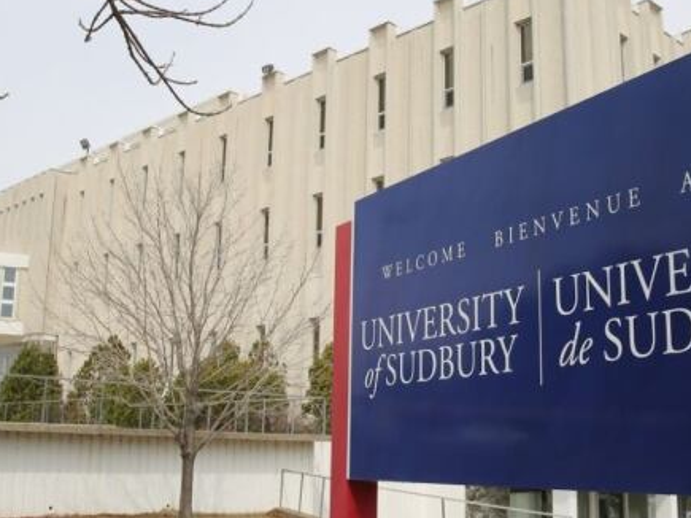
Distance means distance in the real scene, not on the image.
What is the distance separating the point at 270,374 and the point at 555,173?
16211 millimetres

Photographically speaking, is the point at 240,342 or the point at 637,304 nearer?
the point at 637,304

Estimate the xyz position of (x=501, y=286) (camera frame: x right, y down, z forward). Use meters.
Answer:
(0.87, 0.16, 5.06)

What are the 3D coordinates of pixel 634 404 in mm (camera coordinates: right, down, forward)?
(1308, 658, 4028)

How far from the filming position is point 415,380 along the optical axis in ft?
18.7

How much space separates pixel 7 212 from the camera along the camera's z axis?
148ft

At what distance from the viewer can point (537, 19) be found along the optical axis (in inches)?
887

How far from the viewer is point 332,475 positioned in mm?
6465

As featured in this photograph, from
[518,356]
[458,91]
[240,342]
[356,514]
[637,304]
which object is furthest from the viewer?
[240,342]

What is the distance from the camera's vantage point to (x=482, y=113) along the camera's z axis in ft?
76.8

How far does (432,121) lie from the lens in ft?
81.0

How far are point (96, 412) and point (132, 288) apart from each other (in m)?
5.30

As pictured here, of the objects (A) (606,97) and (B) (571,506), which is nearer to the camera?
(A) (606,97)

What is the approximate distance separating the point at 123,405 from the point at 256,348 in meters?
3.47

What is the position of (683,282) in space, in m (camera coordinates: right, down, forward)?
(1.47, 0.10, 3.85)

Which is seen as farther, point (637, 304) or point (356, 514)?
point (356, 514)

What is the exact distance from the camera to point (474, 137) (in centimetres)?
2352

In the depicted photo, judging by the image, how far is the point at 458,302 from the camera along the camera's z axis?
5409 mm

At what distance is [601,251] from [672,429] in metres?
0.95

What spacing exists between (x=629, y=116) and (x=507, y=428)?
175 cm

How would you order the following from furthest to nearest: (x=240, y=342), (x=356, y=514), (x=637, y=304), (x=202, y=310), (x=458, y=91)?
(x=240, y=342) → (x=458, y=91) → (x=202, y=310) → (x=356, y=514) → (x=637, y=304)

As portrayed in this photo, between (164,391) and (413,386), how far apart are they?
40.9 ft

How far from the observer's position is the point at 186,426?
17386 mm
